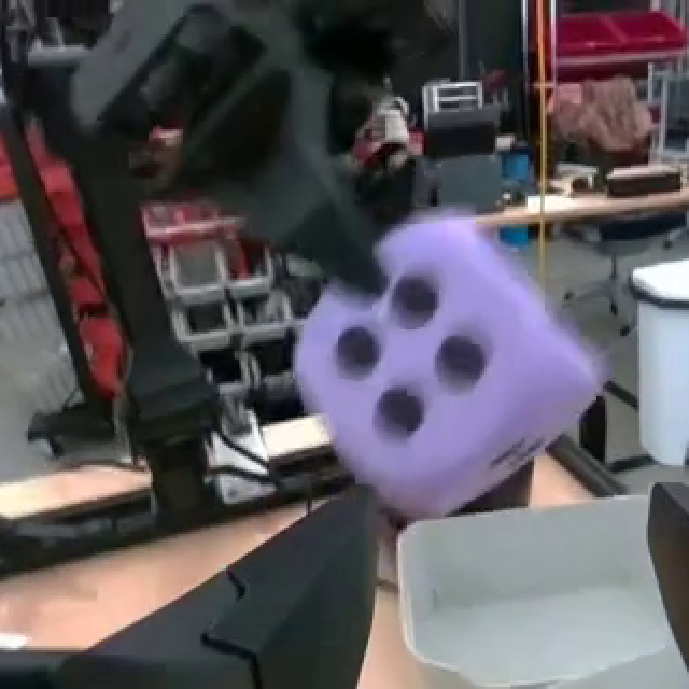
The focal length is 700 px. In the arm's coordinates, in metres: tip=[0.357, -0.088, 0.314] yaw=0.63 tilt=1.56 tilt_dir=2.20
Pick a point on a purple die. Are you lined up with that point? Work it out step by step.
Purple die: pixel (440, 369)
Going straight down, the gripper lands: below the picture
Error right in the picture ≈ -0.014 m
Error up in the picture ≈ 0.112 m
Picture right, in the arm's axes = (cos(yaw), sin(yaw)) = (cos(0.63), sin(0.63)) = (0.808, 0.589)
Picture up, in the arm's axes = (-sin(yaw), cos(yaw)) = (-0.589, 0.808)
Move = error right · picture right + error up · picture up = -0.014 · (0.808, 0.589) + 0.112 · (-0.589, 0.808) = (-0.077, 0.082) m
Target = tip + move = (0.357, -0.088) + (-0.077, 0.082) = (0.280, -0.006) m
Distance to move = √((-0.077)² + 0.082²) = 0.112 m
Lined up (within 0.02 m)? 0.112 ≥ 0.02, so no
